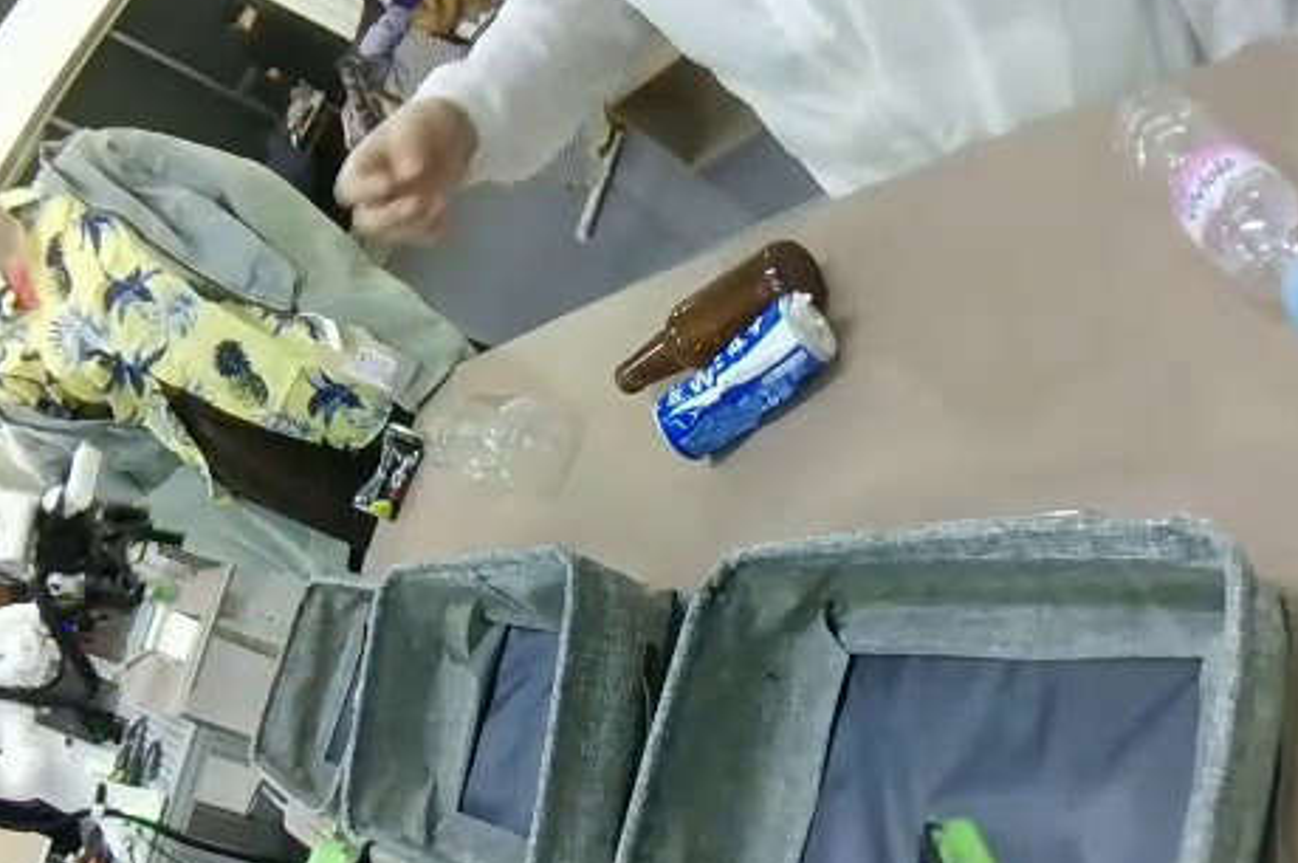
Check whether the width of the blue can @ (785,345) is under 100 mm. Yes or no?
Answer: Yes.
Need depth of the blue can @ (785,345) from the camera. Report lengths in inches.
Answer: Maybe 24.0 in.
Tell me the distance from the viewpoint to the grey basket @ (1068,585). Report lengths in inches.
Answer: Depth: 15.9 in.
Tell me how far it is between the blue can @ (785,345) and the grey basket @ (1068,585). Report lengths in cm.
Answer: They're about 26.7 cm apart.
